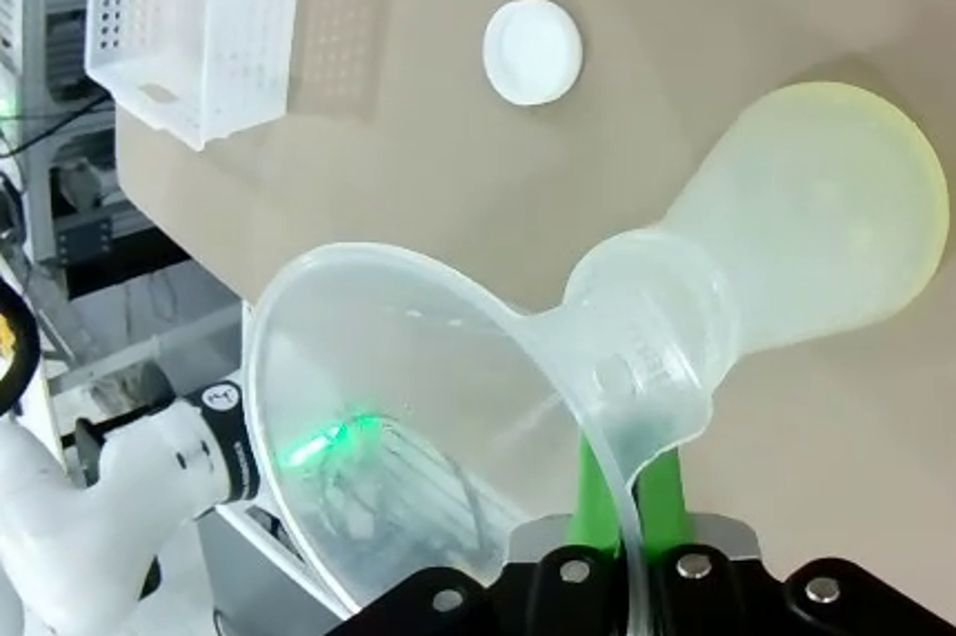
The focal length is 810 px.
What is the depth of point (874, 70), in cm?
31.3
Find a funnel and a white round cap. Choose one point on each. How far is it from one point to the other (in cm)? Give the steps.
Funnel: at (421, 412), depth ≈ 19.4 cm
White round cap: at (534, 36), depth ≈ 38.9 cm
Difference across the image ≈ 14.9 cm
Depth difference = 38.9 - 19.4 = 19.5 cm
Distance = √(difference across the image² + depth difference²) = √(14.9² + 19.5²) = 24.5 cm
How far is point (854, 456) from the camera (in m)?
0.361
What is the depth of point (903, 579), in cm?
36.1
